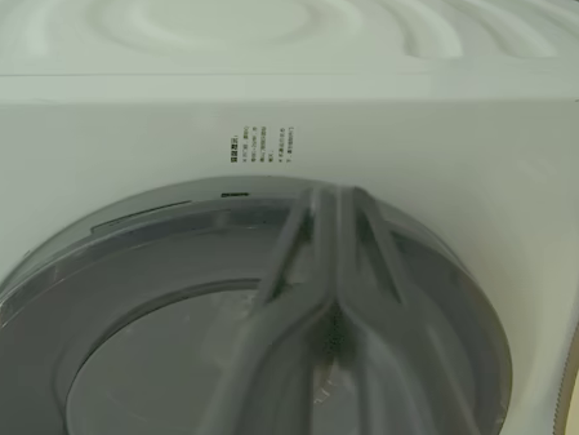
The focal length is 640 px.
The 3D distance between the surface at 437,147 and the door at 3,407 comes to 38.4 centimetres.
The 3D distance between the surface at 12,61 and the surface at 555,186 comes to 42.3 centimetres.
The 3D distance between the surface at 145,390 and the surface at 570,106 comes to 40.5 centimetres.
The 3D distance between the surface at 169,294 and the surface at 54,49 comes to 20.9 centimetres.
